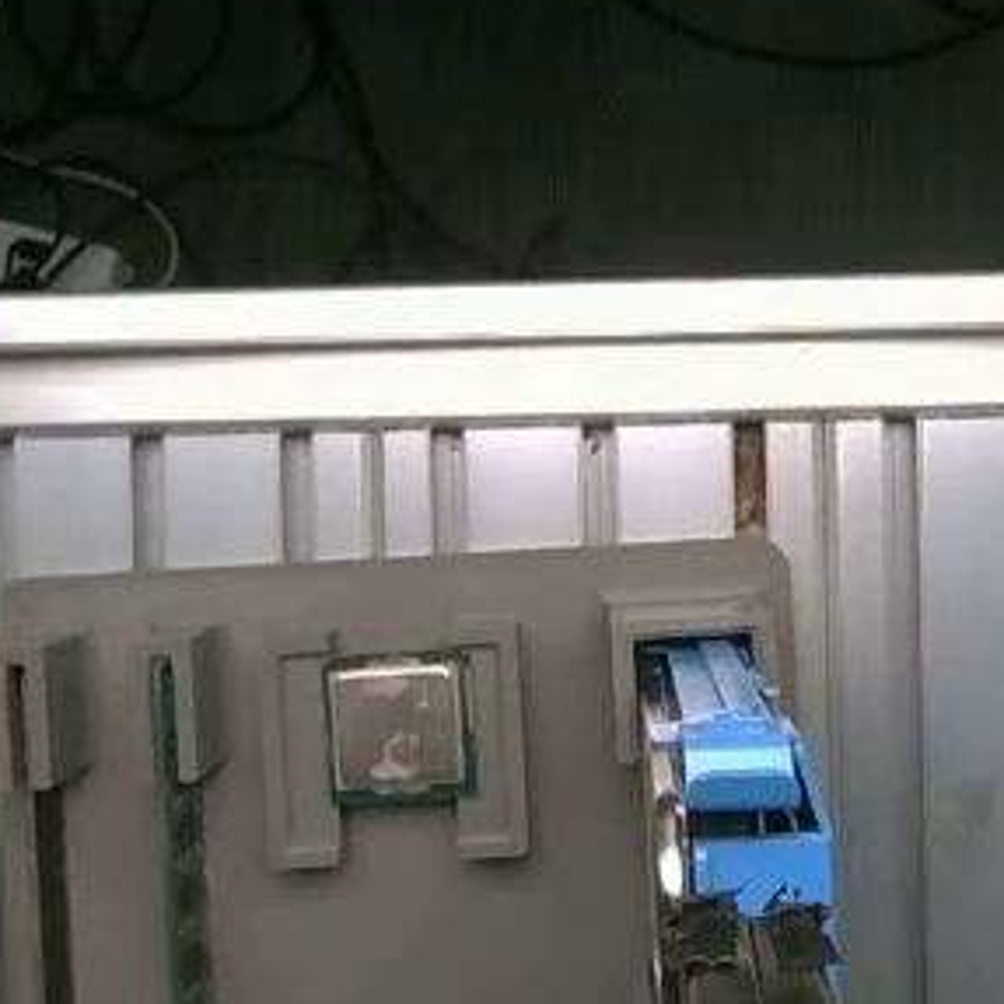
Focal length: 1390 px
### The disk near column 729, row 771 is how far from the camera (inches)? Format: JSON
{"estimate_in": 7.9}

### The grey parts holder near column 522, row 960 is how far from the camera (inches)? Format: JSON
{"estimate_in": 13.9}

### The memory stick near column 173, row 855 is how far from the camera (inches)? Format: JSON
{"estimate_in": 13.0}

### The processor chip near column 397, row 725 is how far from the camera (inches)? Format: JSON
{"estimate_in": 13.4}

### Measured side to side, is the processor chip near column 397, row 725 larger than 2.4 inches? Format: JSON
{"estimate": false}

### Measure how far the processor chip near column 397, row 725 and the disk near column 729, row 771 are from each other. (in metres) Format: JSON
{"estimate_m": 0.160}

